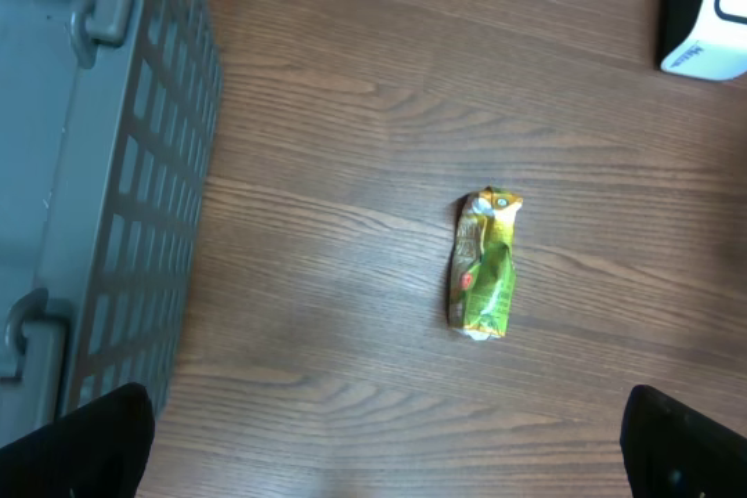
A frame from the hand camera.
How big is the gap between the gripper tips and the grey plastic basket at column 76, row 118?
166 mm.
How big is the gap between the gripper tips and the green snack packet?
313 mm.
